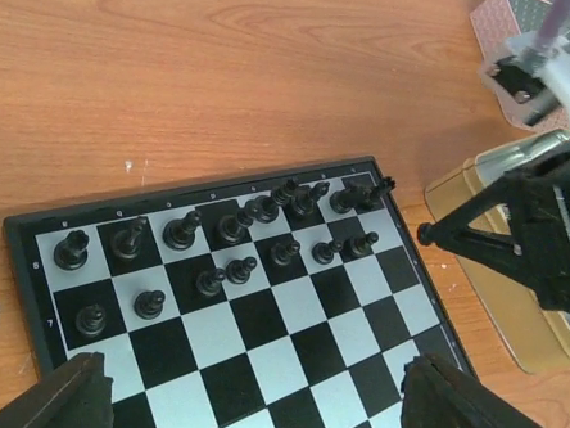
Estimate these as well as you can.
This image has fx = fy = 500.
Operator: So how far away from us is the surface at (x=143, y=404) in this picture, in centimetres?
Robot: 25.5 centimetres
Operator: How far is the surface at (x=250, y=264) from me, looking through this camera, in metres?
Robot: 0.294 metres
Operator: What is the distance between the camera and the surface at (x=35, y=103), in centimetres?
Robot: 30.7 centimetres
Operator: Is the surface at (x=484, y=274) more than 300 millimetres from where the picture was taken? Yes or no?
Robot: yes
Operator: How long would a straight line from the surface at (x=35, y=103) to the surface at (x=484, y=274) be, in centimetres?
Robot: 36.5 centimetres
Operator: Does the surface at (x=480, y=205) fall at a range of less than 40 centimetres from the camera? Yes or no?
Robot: yes
